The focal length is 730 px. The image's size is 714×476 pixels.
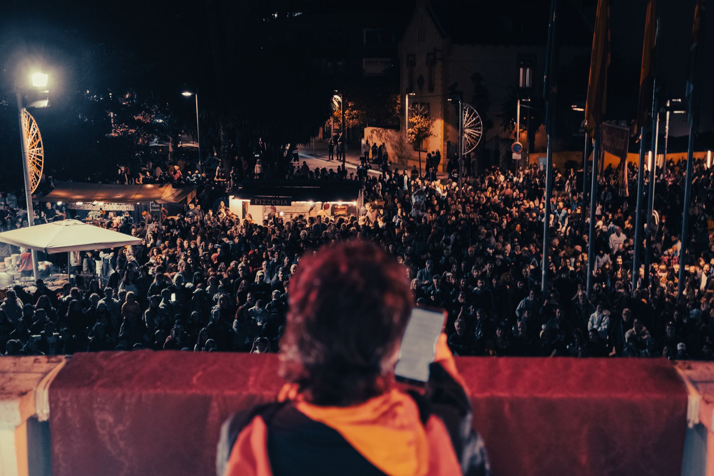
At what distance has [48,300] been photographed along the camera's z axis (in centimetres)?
1031

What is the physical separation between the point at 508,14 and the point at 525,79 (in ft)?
12.2

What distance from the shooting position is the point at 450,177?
32.6 m

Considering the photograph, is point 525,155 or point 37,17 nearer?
point 37,17

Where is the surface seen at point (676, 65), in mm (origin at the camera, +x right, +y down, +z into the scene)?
(16557, -8956, 37769)

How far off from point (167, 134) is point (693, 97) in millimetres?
31053

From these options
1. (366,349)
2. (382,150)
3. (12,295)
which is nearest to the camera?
(366,349)

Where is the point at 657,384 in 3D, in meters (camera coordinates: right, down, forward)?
(0.99, 0.48, 2.40)

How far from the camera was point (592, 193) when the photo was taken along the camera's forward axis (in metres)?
13.2

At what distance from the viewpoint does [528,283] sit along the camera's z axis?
491 inches

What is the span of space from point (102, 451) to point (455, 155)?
3718cm

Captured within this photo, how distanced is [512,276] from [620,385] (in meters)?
10.4

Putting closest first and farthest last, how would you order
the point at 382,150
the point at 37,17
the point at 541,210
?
the point at 541,210 → the point at 37,17 → the point at 382,150

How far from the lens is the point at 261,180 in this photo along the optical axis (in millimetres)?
22264

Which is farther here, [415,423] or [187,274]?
[187,274]

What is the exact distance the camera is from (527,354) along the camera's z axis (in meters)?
8.70

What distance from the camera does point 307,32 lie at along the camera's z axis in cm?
5352

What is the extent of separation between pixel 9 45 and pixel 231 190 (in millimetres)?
9664

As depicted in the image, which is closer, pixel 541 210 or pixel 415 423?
pixel 415 423

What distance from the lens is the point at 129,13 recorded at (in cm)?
3424

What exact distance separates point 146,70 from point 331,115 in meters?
9.23

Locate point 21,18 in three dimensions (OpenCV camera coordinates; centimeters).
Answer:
(-1256, -821, 2718)

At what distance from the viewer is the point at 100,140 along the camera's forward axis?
1087 inches
